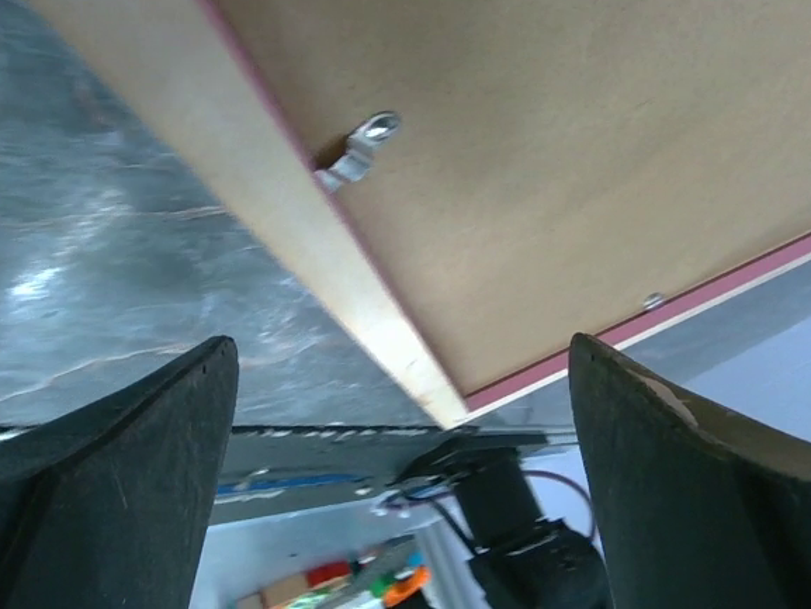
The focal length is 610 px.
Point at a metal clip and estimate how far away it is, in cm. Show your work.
Location: (374, 131)
Edges: (326, 188), (395, 113)
Size in pixels = sqrt((395 - 326)^2 + (188 - 113)^2) = 102 px
Physical size ≈ 2.3 cm
Depth = focal length * physical size / size in pixels = 610 * 2.3 / 102 = 13.8 cm
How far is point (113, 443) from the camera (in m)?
0.08
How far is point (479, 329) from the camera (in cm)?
24.5
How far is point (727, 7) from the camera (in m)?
0.14
